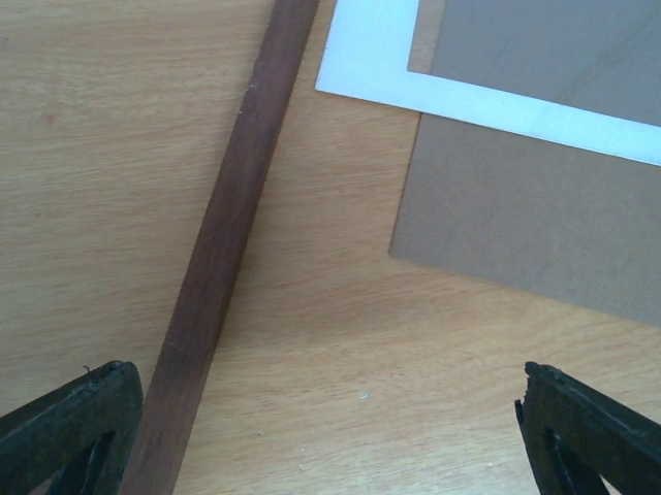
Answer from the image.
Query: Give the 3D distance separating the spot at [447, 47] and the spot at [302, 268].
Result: approximately 161 millimetres
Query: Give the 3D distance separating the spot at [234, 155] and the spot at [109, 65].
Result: approximately 98 millimetres
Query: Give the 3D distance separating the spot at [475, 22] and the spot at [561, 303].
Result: approximately 176 millimetres
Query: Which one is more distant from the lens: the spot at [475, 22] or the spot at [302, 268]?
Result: the spot at [475, 22]
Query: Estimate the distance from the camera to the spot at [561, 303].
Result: approximately 213 millimetres
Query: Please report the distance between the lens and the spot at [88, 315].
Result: approximately 199 millimetres
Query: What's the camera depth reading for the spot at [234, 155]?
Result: approximately 206 millimetres
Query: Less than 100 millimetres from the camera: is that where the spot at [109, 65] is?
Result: nope
